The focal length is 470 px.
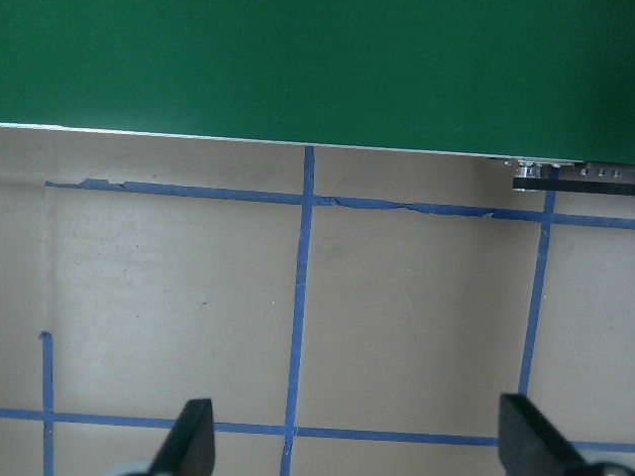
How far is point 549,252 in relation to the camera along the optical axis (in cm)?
46.8

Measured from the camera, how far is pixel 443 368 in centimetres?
48.3

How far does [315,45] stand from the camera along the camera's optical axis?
1.206 ft

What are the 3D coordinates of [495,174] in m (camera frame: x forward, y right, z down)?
(0.455, 0.172, -0.061)

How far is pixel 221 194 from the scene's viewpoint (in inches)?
17.76

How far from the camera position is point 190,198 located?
45.0cm

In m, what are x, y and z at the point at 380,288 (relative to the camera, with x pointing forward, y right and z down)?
(0.469, 0.063, 0.051)

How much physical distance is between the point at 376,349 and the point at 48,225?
1.126ft

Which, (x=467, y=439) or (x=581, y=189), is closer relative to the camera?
(x=581, y=189)

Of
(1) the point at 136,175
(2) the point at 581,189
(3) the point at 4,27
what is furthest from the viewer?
(1) the point at 136,175

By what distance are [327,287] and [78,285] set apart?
0.245 metres

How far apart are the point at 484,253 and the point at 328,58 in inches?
9.55

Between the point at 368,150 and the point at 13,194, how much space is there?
0.341m

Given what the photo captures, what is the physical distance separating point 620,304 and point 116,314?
510mm

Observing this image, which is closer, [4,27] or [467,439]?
[4,27]

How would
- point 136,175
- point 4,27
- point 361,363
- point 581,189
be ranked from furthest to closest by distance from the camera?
point 361,363 > point 136,175 > point 581,189 > point 4,27

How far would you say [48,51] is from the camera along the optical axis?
36.3 centimetres

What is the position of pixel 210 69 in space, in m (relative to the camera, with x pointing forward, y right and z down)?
(0.367, -0.084, -0.133)

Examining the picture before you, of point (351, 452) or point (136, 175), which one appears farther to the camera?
point (351, 452)

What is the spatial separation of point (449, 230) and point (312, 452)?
10.72 inches

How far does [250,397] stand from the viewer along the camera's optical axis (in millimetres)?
483

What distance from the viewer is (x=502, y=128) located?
1.238 ft

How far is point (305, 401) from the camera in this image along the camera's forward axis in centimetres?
48.5
